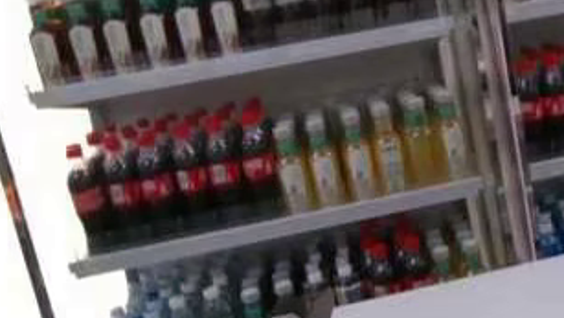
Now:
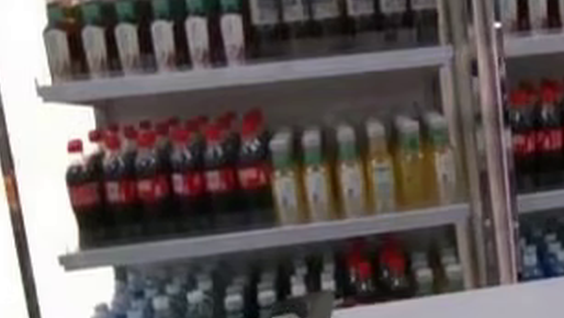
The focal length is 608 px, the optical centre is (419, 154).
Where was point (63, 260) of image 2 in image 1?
[74, 267]
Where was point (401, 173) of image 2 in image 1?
[409, 151]
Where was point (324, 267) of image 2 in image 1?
[338, 252]
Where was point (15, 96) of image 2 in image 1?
[7, 104]
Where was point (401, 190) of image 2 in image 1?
[410, 168]
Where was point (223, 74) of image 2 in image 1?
[218, 64]
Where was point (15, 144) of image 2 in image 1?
[12, 152]
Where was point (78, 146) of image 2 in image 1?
[77, 150]
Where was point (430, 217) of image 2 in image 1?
[442, 193]
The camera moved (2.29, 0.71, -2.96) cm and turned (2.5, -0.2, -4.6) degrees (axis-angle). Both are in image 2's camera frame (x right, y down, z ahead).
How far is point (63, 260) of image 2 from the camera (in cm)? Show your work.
Same point in image 1: (74, 267)
Lens distortion: small
Without the rotation = (74, 267) rotated by (-2.5, 0.2, 4.6) degrees = (65, 266)
Shift in y = 266 - 260 = 6 px, too small to triangulate
Depth ≈ 127.5 cm
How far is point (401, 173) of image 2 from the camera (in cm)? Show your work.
Same point in image 1: (409, 151)
Lens distortion: small
Without the rotation = (409, 151) rotated by (-2.5, 0.2, 4.6) degrees = (410, 177)
Shift in x = 410 - 401 = 9 px, too small to triangulate
Depth ≈ 137.5 cm
